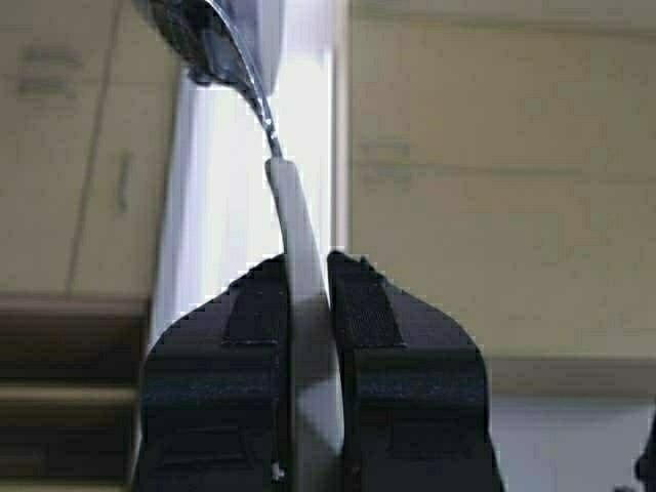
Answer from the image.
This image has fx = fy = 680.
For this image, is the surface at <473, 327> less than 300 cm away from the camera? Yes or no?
yes
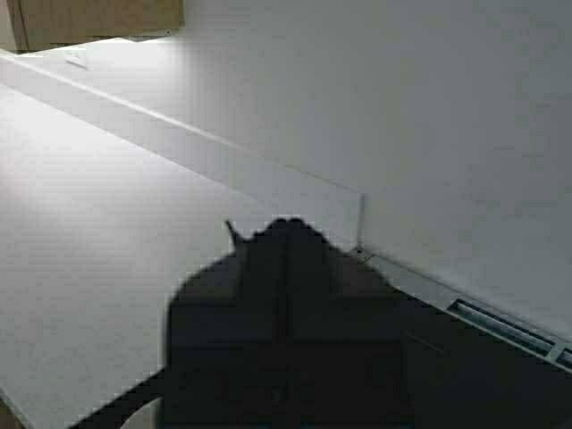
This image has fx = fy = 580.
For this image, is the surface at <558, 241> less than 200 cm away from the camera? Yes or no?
yes
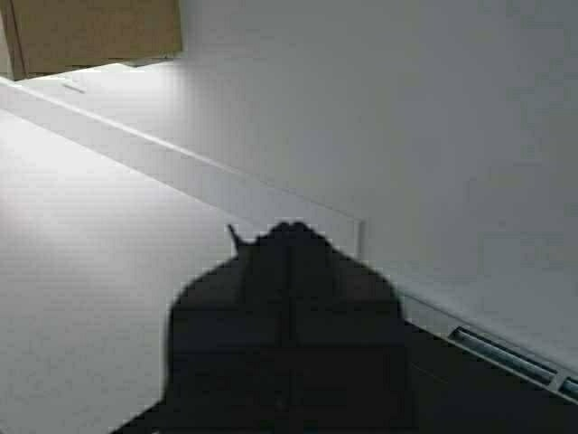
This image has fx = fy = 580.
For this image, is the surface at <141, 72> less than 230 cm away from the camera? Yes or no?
yes
